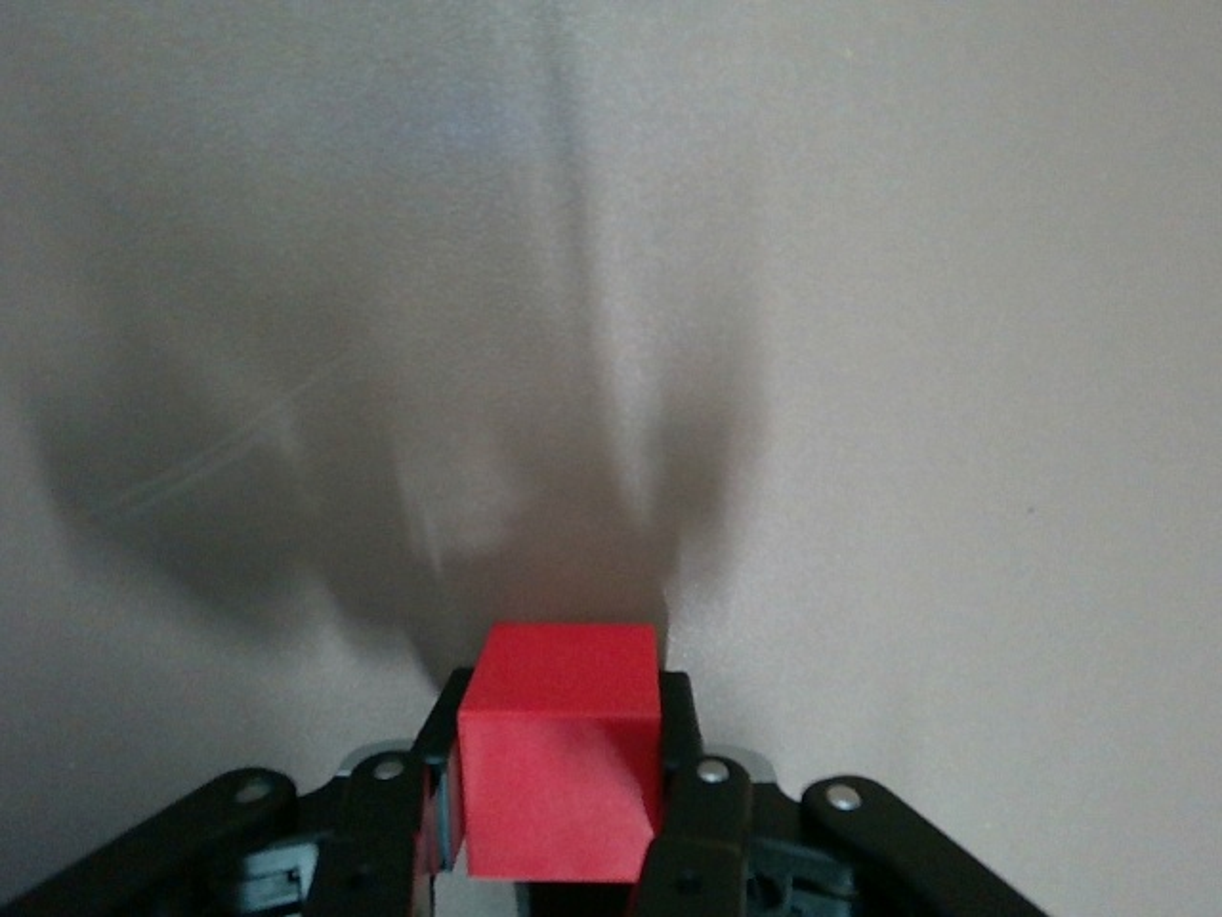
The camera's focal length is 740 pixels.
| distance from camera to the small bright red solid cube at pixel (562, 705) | 13.4 centimetres |
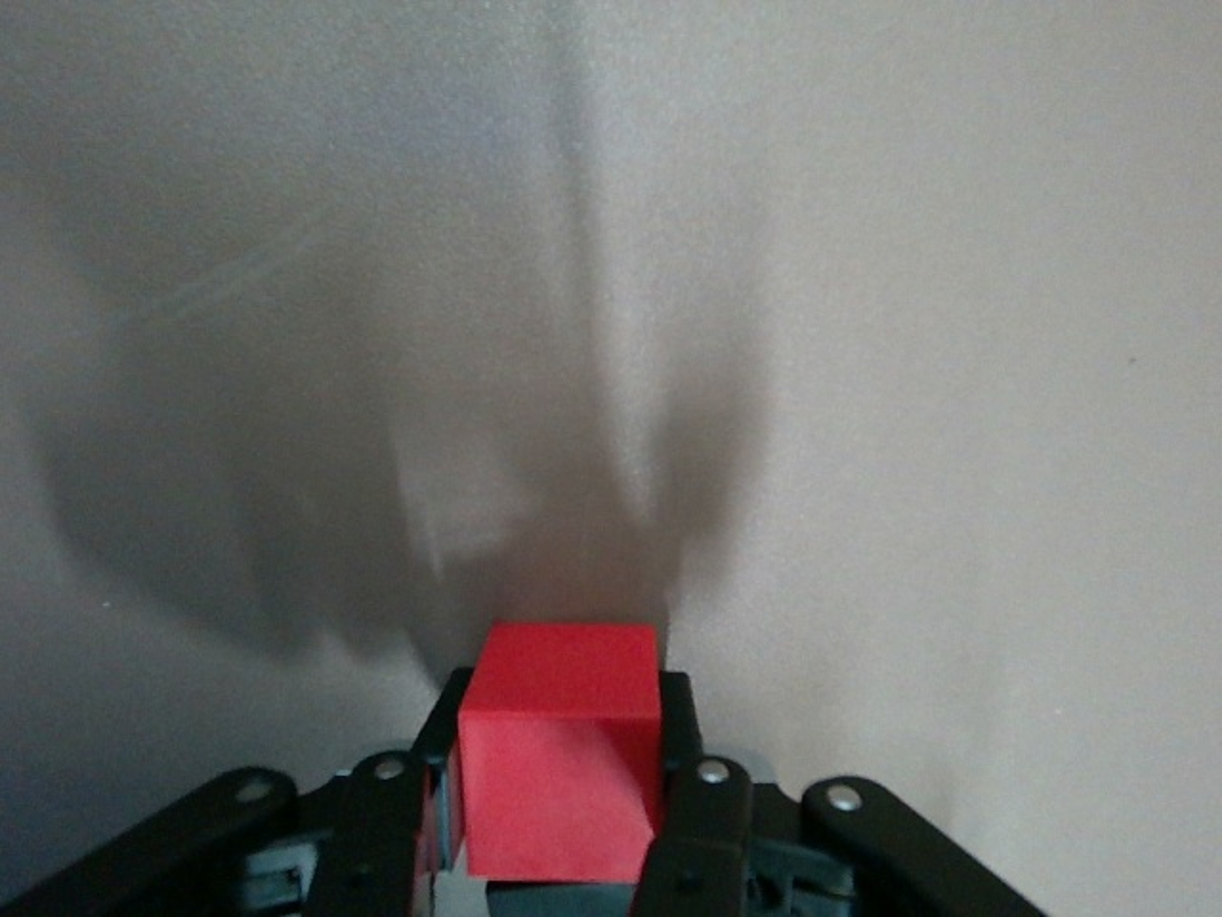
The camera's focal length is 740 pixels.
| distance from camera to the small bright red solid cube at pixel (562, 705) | 13.5 centimetres |
